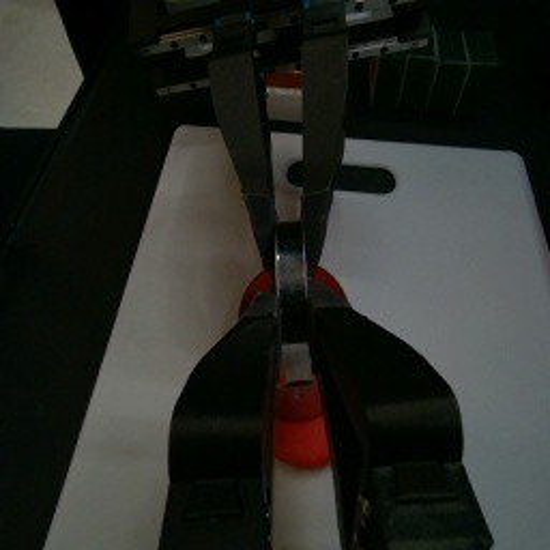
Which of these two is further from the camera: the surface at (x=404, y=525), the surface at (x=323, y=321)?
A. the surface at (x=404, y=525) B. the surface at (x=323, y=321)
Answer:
B. the surface at (x=323, y=321)
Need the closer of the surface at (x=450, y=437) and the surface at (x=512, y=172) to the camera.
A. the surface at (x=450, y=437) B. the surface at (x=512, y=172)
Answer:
A. the surface at (x=450, y=437)
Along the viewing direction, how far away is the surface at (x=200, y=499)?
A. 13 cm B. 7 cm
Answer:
B. 7 cm
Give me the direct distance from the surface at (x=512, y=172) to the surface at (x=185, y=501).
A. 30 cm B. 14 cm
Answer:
A. 30 cm
